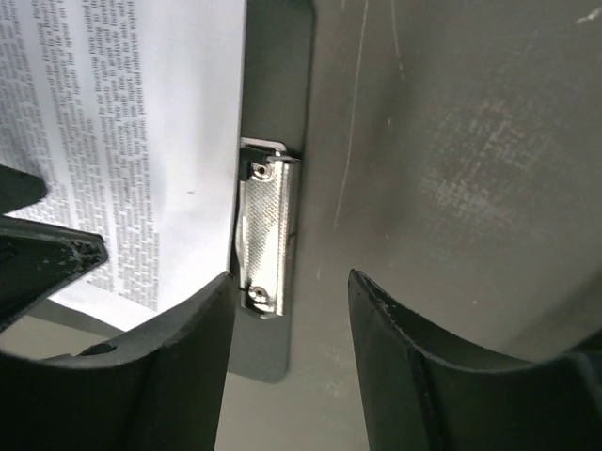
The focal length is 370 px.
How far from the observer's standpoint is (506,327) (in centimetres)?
18.3

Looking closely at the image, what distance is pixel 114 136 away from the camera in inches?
7.17

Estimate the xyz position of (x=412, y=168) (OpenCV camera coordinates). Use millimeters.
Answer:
(48, -26, 158)

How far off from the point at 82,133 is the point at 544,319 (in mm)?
247

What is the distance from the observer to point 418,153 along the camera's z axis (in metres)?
0.154

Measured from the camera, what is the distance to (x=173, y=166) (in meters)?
0.182

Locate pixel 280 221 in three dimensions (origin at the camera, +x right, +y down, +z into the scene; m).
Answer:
(-0.010, -0.004, 0.181)

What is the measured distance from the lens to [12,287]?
5.44 inches

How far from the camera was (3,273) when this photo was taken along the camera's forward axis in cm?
13.4

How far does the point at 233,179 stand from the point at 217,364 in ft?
0.302

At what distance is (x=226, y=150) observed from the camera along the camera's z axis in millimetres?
171

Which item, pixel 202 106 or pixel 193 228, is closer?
pixel 202 106

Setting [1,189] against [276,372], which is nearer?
[1,189]

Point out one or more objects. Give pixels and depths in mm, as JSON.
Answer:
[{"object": "paper", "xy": [122, 140], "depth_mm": 182}, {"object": "clip", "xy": [267, 230], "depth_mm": 186}]

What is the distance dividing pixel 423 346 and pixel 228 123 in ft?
0.419

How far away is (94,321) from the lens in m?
0.259

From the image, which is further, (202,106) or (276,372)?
(276,372)

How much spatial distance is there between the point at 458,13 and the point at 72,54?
0.540ft
